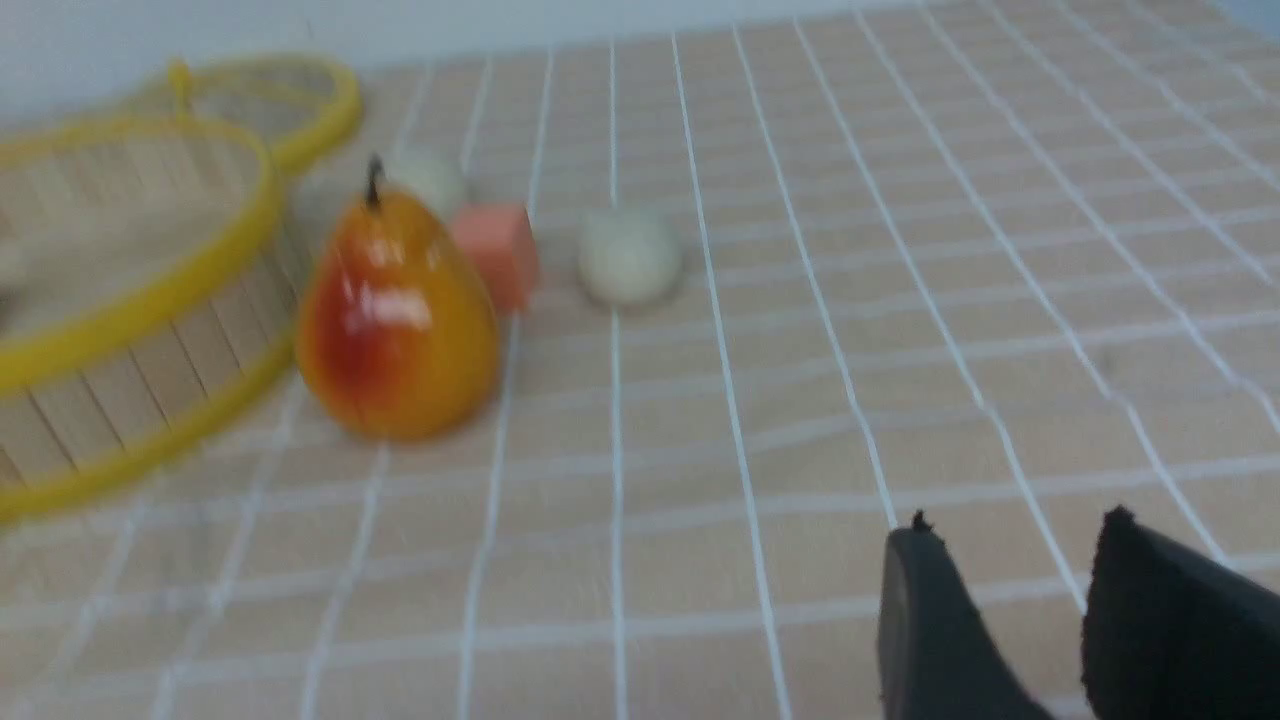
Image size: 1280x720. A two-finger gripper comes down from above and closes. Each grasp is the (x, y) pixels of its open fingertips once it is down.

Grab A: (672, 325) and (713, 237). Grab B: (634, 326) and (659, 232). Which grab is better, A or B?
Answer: B

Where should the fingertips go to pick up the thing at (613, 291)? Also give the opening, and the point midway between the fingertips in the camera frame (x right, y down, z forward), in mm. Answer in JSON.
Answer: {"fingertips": [[561, 287], [706, 265]], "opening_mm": 72, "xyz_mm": [-13, -49, 445]}

